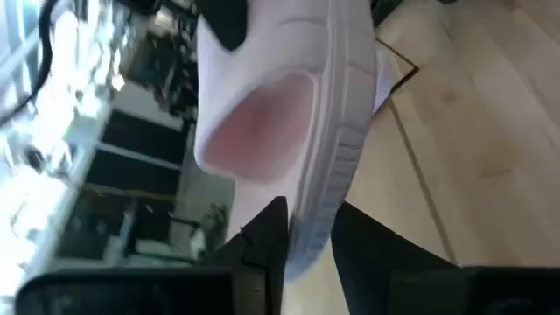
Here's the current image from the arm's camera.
camera depth of pixel (x=366, y=236) (cm): 7
pixel (x=86, y=67) camera depth (cm): 346
straight-line distance pixel (x=131, y=218) to pixel (x=366, y=236) (cm): 385
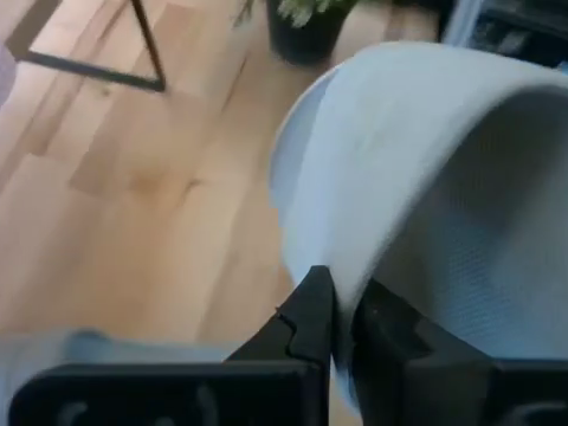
camera depth of pixel (x=114, y=258) (cm): 29
pixel (x=223, y=68) camera depth (cm): 37
straight-line distance pixel (x=117, y=223) to pixel (x=97, y=207) (cm): 2
